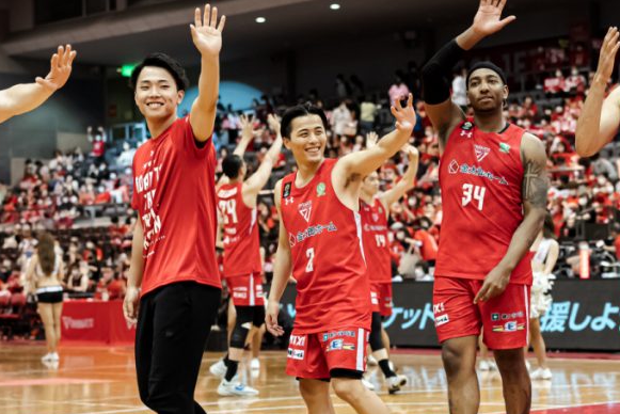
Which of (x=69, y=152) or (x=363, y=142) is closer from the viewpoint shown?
(x=363, y=142)

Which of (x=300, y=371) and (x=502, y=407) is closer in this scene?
(x=300, y=371)

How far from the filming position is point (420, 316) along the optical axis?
765 inches

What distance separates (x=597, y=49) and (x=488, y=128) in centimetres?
2392

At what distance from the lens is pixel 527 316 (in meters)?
6.81

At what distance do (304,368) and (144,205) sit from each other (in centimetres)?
120

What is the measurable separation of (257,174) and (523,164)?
12.8 feet

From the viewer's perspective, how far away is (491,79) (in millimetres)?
6815

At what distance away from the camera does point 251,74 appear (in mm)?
40053

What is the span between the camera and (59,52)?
602 cm

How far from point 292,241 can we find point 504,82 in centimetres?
144

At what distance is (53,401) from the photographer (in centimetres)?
1277

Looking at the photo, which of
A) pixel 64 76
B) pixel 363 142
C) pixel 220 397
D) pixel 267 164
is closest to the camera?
pixel 64 76

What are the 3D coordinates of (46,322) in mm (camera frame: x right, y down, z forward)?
(-3992, 1754, 19184)

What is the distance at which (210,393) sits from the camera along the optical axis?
43.5 ft

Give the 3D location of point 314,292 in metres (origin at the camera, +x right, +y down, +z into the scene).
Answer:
(0.02, 0.45, 6.63)

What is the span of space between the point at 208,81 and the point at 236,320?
312 inches

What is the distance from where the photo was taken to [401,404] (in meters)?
11.5

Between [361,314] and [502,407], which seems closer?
[361,314]

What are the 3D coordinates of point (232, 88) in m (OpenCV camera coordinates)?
(-2.48, -3.78, 40.33)

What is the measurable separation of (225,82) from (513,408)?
3477 cm

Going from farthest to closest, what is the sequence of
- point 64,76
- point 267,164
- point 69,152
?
point 69,152 > point 267,164 > point 64,76

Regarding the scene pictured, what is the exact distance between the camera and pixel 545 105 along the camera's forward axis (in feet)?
92.1
